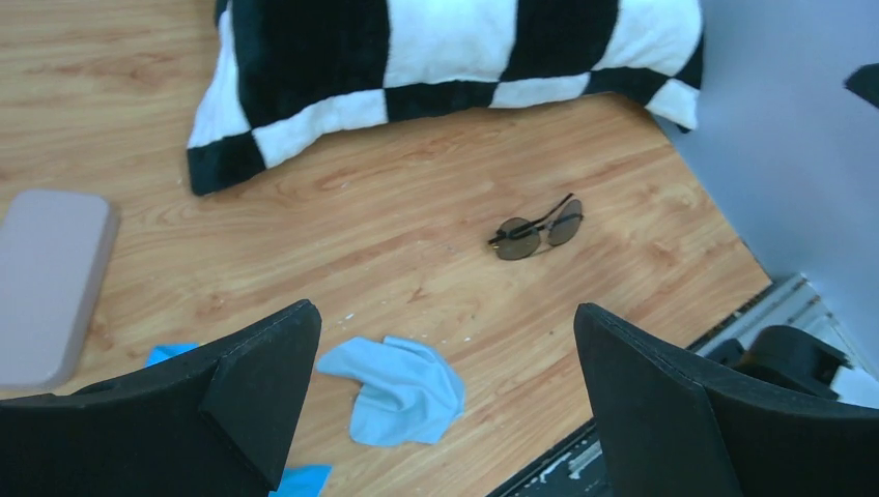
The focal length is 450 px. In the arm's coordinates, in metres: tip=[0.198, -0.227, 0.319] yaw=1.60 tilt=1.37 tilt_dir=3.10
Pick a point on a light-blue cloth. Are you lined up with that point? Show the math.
Light-blue cloth: at (410, 399)
Going straight down, the gripper lands at: (345, 420)
Offset right in the image ≈ 0.057 m
Offset up in the image ≈ 0.021 m
Image right, in the arm's axes = (cos(yaw), sin(yaw)) = (cos(1.60), sin(1.60)) = (-0.029, 1.000)
Image up, in the arm's axes = (-sin(yaw), cos(yaw)) = (-1.000, -0.029)
Move = offset right * image right + offset up * image up = 0.057 * (-0.029, 1.000) + 0.021 * (-1.000, -0.029) = (-0.023, 0.056) m
New position = tip + move = (0.198, -0.227) + (-0.023, 0.056) = (0.175, -0.171) m
Distance to move = sqrt((-0.023)^2 + 0.056^2) = 0.061 m
Lined up (within 0.02 m)? 0.061 >= 0.02, so no
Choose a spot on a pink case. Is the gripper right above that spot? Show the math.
Pink case: at (59, 227)
Going straight down, the gripper lands at: (345, 420)
Offset right in the image ≈ -0.258 m
Offset up in the image ≈ 0.134 m
Image right, in the arm's axes = (cos(yaw), sin(yaw)) = (cos(1.60), sin(1.60)) = (-0.029, 1.000)
Image up, in the arm's axes = (-sin(yaw), cos(yaw)) = (-1.000, -0.029)
Move = offset right * image right + offset up * image up = -0.258 * (-0.029, 1.000) + 0.134 * (-1.000, -0.029) = (-0.127, -0.262) m
New position = tip + move = (0.198, -0.227) + (-0.127, -0.262) = (0.071, -0.489) m
Distance to move = sqrt((-0.127)^2 + (-0.262)^2) = 0.291 m
Lined up (within 0.02 m)? 0.291 >= 0.02, so no
